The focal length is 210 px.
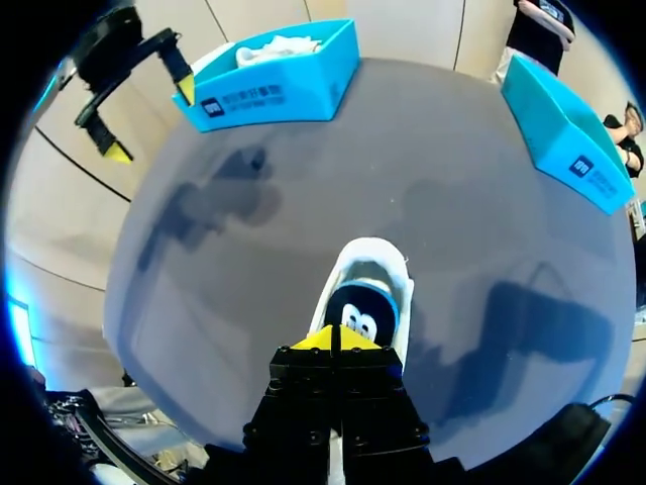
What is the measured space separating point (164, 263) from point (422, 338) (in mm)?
446

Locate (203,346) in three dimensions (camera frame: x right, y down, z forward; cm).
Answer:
(-20.2, 14.7, 25.0)

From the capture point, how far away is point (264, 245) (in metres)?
0.281

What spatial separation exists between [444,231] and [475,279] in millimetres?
74

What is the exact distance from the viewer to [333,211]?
0.280 metres

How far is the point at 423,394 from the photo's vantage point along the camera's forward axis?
0.195m

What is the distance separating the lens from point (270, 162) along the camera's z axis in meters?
0.327

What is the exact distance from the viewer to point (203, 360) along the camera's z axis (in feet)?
0.799

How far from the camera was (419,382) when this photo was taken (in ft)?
0.659

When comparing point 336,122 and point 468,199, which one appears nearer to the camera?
point 468,199

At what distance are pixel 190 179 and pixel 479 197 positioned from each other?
53.9 centimetres

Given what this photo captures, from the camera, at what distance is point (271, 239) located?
282 millimetres

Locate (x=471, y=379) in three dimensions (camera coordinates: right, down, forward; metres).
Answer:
(0.168, 0.163, 0.188)

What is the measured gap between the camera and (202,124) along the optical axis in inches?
14.83

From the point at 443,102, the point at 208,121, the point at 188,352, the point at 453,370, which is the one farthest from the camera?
the point at 208,121

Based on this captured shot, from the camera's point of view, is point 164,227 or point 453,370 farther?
point 164,227

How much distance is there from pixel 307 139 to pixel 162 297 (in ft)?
1.283

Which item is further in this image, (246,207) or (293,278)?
(246,207)

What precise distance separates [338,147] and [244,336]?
314 millimetres

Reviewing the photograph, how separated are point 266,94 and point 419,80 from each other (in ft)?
1.136

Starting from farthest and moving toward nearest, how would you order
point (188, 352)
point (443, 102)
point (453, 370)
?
point (443, 102) → point (188, 352) → point (453, 370)

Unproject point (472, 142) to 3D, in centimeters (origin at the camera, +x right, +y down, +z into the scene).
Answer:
(23.9, -18.5, 28.4)

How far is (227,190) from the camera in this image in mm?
324
